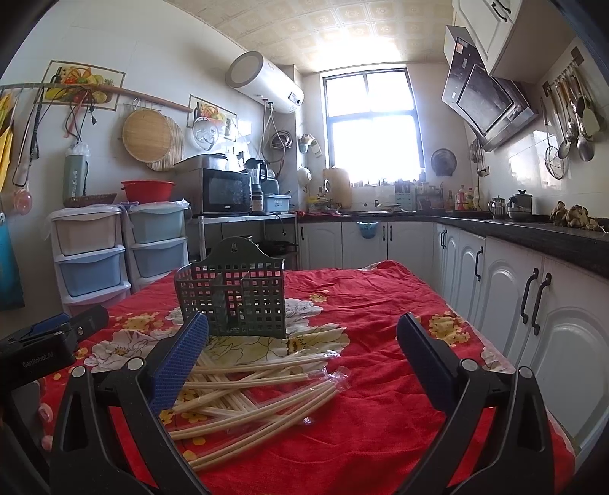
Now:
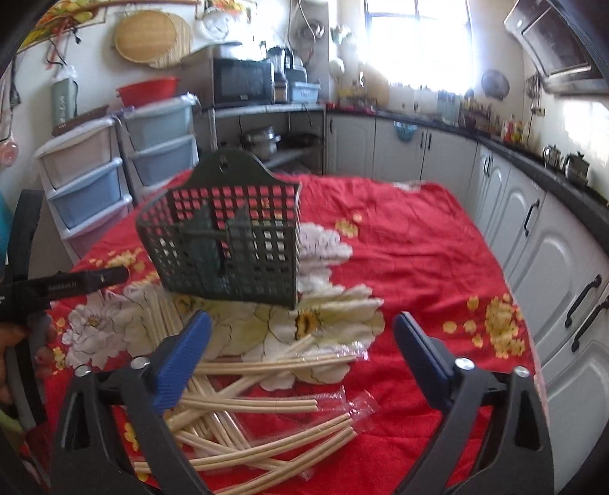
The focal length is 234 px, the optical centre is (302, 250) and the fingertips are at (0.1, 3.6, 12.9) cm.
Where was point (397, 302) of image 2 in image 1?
[356, 327]
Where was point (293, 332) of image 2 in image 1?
[286, 350]
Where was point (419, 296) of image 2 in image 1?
[373, 323]
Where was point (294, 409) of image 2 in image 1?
[291, 379]
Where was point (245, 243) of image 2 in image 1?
[251, 296]
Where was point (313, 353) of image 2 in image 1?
[301, 357]
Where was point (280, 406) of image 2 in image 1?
[280, 379]
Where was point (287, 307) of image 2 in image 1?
[280, 338]
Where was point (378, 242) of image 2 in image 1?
[342, 303]
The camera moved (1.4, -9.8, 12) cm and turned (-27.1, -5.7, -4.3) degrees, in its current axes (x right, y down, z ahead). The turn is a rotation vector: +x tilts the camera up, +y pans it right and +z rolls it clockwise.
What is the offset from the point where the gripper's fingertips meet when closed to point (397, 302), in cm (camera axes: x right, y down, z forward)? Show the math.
In image 1: (356, 327)
Lens distortion: small
Without the rotation = (356, 327) rotated by (27.1, 5.7, 4.3) degrees = (377, 219)
Shift in y = 219 − 302 = -83 px
Pixels from centre = 219 − 250 = -31 px
Depth = (focal length × move down − pixels from centre × move ahead) / shift = (234 × (-9.8) − (-31) × 12) / (-83) = (-2293.2 − (-372)) / (-83) = -1921.2 / (-83) = 23.1 cm
Right of the camera ≈ 10.1 cm
Down from the camera ≈ 5.5 cm
From the fingertips = (right, down, depth) − fingertips = (10.1, 5.5, 23.1) − (0.1, 3.6, 12.9) = (10.0, 1.9, 10.2) cm
Is that point where the fingertips would close? no
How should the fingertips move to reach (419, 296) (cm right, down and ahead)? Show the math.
In image 1: (373, 323)
Lens distortion: noticeable, but triangulation still works here
Without the rotation = (373, 323) rotated by (27.1, 5.7, 4.3) degrees = (395, 216)
Shift in y = 216 − 296 = -80 px
Pixels from centre = 216 − 250 = -34 px
Depth = (focal length × move down − pixels from centre × move ahead) / shift = (234 × (-9.8) − (-34) × 12) / (-80) = (-2293.2 − (-408)) / (-80) = -1885.2 / (-80) = 23.6 cm
Right of the camera ≈ 13.2 cm
Down from the camera ≈ 5.1 cm
From the fingertips = (right, down, depth) − fingertips = (13.2, 5.1, 23.6) − (0.1, 3.6, 12.9) = (13.1, 1.5, 10.7) cm
Is that point where the fingertips would close? no
